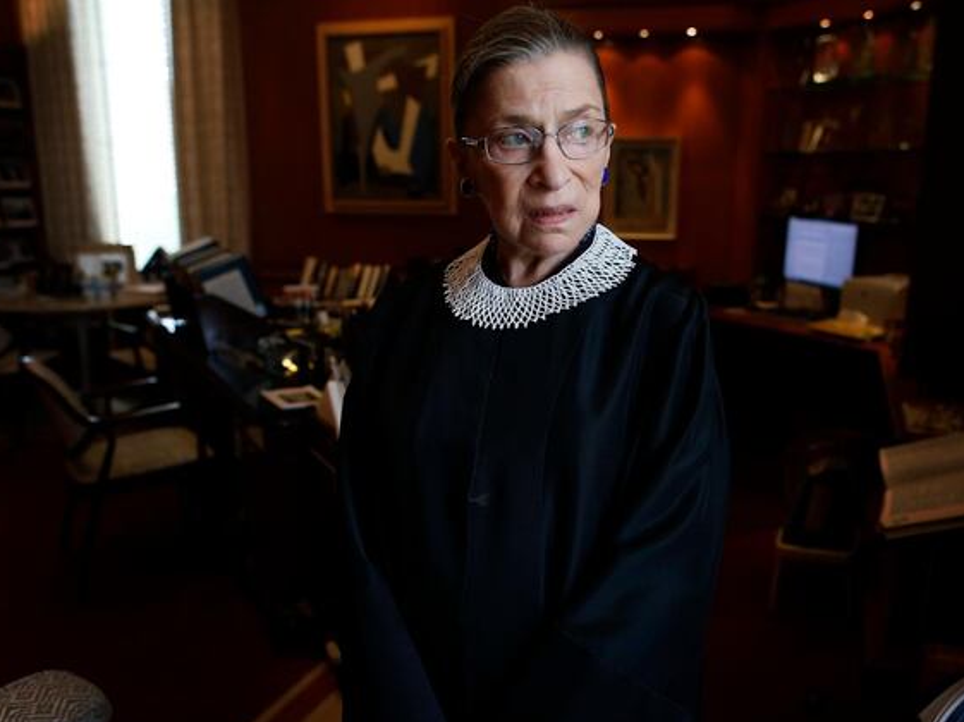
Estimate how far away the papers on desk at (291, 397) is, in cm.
258.2
